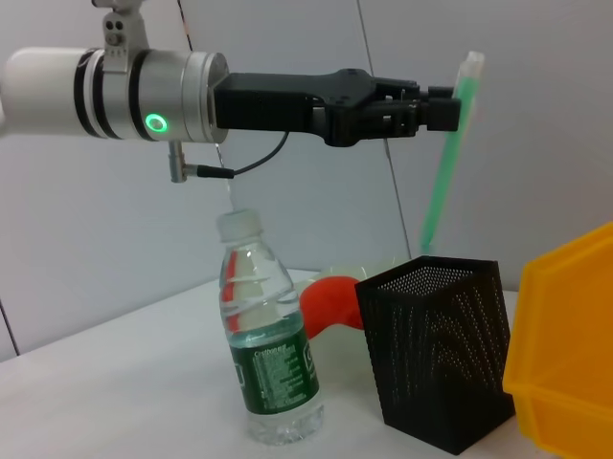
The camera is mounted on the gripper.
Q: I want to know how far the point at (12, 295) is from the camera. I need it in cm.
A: The depth is 87.2 cm.
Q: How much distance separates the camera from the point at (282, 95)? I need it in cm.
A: Depth: 41.2 cm.
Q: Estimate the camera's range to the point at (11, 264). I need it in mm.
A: The depth is 869 mm.
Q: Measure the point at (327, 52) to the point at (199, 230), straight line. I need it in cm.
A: About 42.3 cm, straight-line.
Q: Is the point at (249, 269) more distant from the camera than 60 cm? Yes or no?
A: no
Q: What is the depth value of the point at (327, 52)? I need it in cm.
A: Looks like 76.7 cm.
